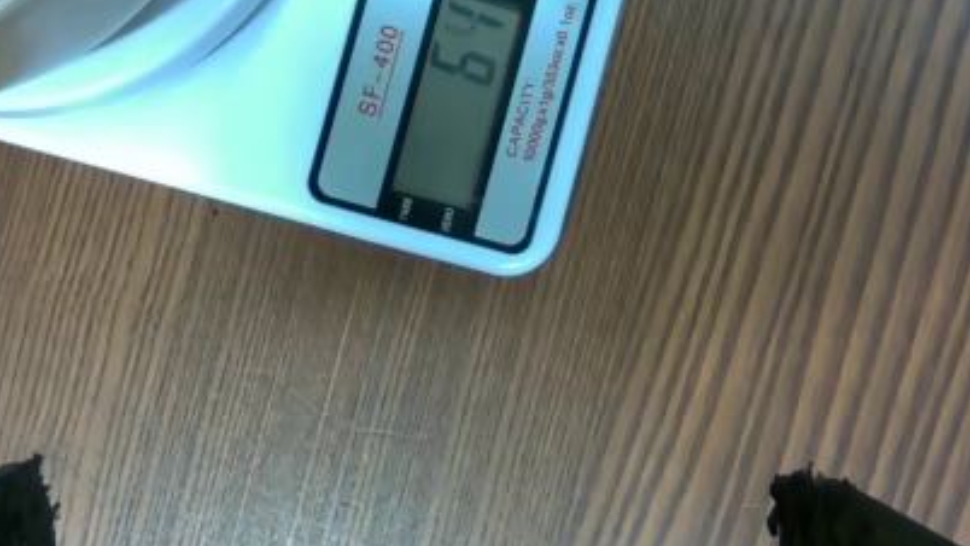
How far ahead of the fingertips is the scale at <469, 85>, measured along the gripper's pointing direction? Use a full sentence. For the fingertips to be even with the scale at <469, 85>, the arm must advance 4.5 inches.
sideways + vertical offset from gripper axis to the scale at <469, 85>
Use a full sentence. Aligning the claw with the scale at <469, 85> in the gripper's frame takes 0.3 inches right and 0.8 inches up.
